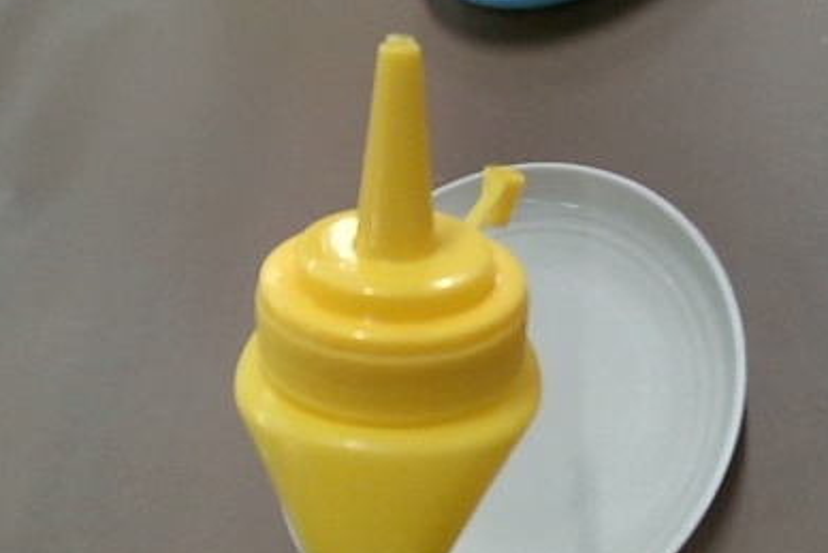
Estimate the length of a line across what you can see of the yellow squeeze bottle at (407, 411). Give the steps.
True size ≈ 4.2 cm
Opposite edges: (246, 346), (507, 452)
Apparent size = √((507 − 246)² + (452 − 346)²) = 282 px
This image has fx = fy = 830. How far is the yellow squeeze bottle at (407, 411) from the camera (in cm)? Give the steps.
Distance = focal length × true size ÷ apparent size = 830 × 4.2 ÷ 282 = 12.4 cm
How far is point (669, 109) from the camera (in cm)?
37.5
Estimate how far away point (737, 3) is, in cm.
38.6
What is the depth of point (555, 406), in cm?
32.5
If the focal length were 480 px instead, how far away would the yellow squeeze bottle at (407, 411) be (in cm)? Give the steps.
Distance = focal length × true size ÷ apparent size = 480 × 4.2 ÷ 282 = 7.1 cm
